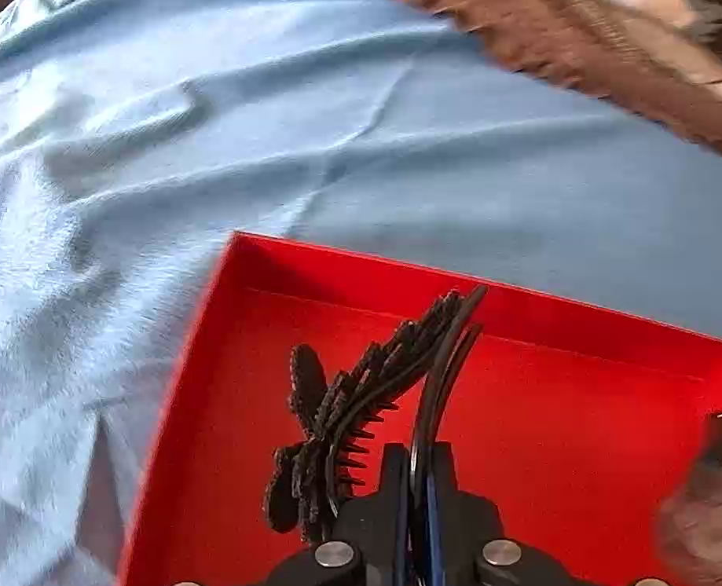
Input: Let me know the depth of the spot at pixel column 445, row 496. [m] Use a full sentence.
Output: From the viewpoint of this photo, the spot at pixel column 445, row 496 is 0.09 m away.
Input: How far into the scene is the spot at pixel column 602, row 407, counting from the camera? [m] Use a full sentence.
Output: The spot at pixel column 602, row 407 appears at a camera distance of 0.18 m.
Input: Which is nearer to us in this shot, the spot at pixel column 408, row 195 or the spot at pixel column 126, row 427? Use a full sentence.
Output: Weighing the spot at pixel column 408, row 195 against the spot at pixel column 126, row 427 for camera distance, the nearer is the spot at pixel column 126, row 427.
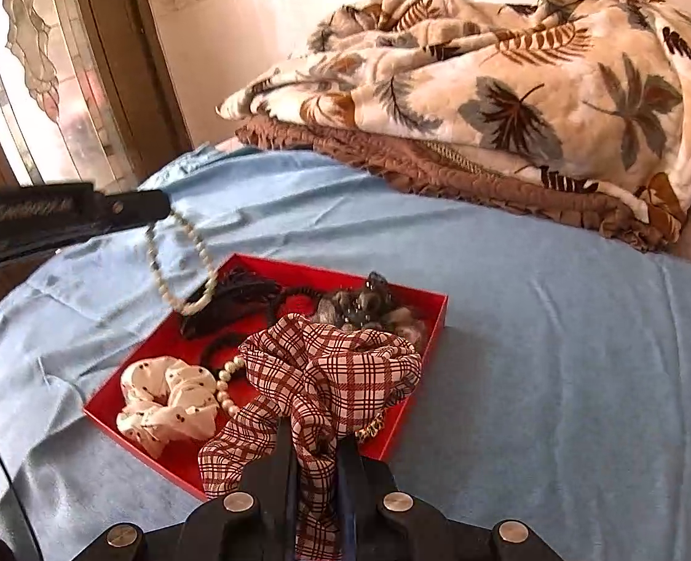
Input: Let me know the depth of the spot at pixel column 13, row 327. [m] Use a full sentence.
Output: From the viewpoint of this photo, the spot at pixel column 13, row 327 is 0.39 m away.
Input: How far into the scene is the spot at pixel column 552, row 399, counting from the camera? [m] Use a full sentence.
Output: The spot at pixel column 552, row 399 appears at a camera distance of 0.26 m.
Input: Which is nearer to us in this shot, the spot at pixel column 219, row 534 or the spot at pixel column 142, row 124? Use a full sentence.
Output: Weighing the spot at pixel column 219, row 534 against the spot at pixel column 142, row 124 for camera distance, the nearer is the spot at pixel column 219, row 534.
